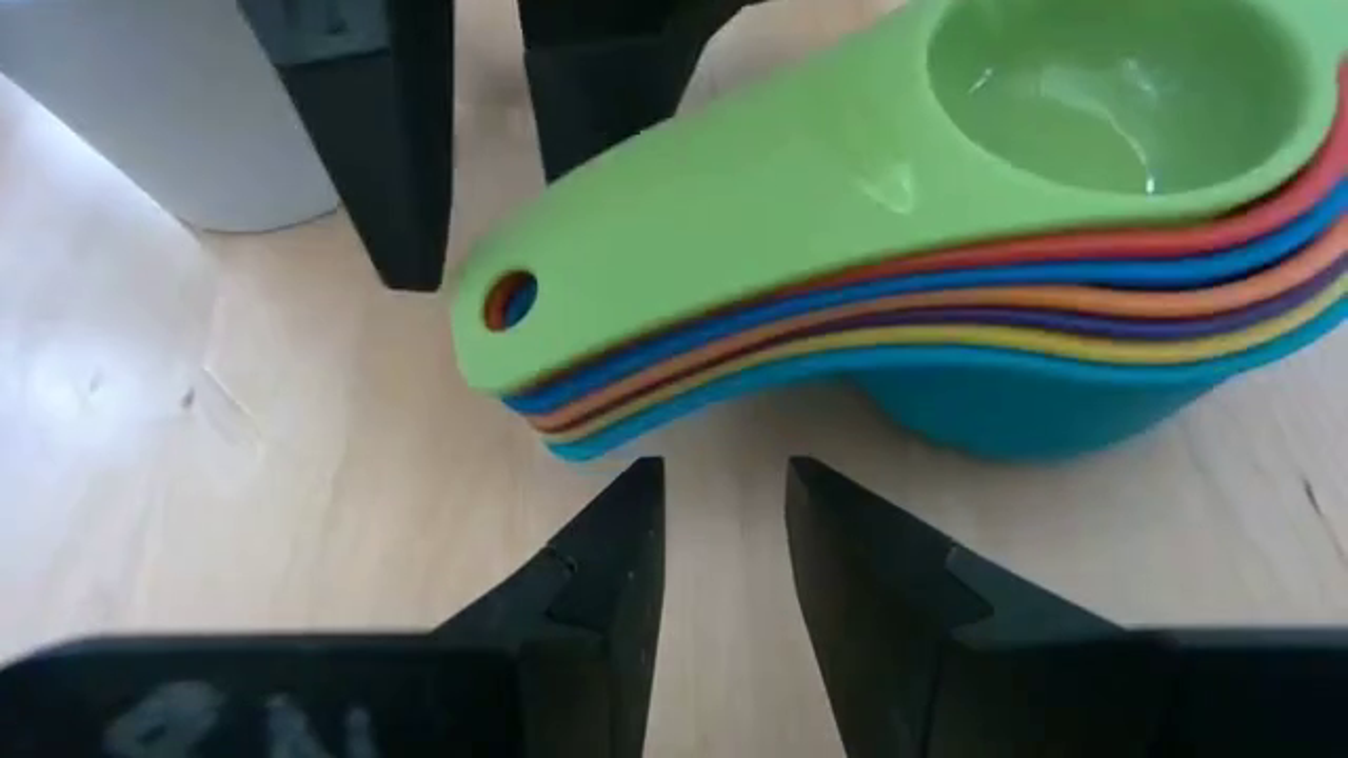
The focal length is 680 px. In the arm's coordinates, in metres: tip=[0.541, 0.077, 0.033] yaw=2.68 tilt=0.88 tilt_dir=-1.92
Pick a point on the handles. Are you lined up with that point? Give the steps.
Handles: at (632, 348)
Going straight down, the gripper lands at: (749, 553)
Offset right in the image: about -0.013 m
Offset up in the image: about 0.013 m
Image right, in the arm's axes = (cos(yaw), sin(yaw)) = (cos(2.68), sin(2.68)) = (-0.895, 0.445)
Image up, in the arm's axes = (-sin(yaw), cos(yaw)) = (-0.445, -0.895)
Move = offset right * image right + offset up * image up = -0.013 * (-0.895, 0.445) + 0.013 * (-0.445, -0.895) = (0.006, -0.017) m
Goal = tip + move = (0.541, 0.077) + (0.006, -0.017) = (0.547, 0.060) m
Distance to move = sqrt(0.006^2 + (-0.017)^2) = 0.018 m
Lined up (within 0.02 m)? 0.018 < 0.02, so yes
